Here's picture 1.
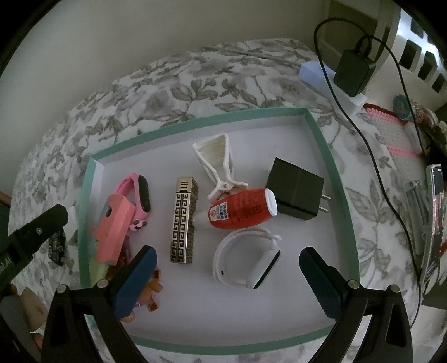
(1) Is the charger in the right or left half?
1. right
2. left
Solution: 1
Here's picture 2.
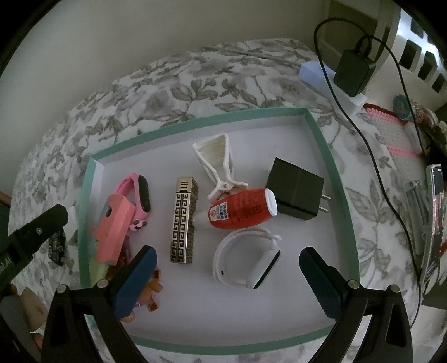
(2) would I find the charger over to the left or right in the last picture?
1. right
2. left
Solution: 1
